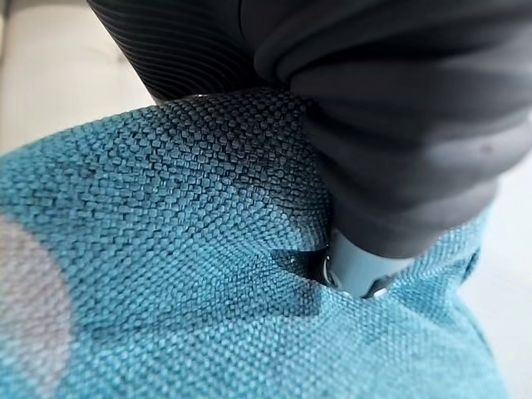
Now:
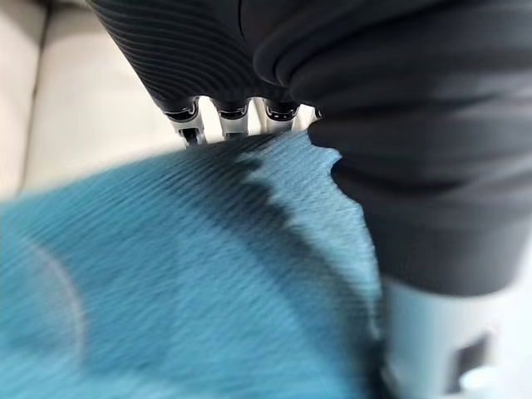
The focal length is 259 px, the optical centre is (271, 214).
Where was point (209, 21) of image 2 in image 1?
on the gripper
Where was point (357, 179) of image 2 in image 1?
on the gripper
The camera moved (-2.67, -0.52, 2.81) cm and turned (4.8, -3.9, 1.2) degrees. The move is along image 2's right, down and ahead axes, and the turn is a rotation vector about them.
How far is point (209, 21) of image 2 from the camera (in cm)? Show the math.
In image 1: it moves with the camera, so can't triangulate
Estimated depth ≈ 6.9 cm
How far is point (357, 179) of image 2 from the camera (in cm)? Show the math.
In image 1: it moves with the camera, so can't triangulate
Estimated depth ≈ 6.2 cm
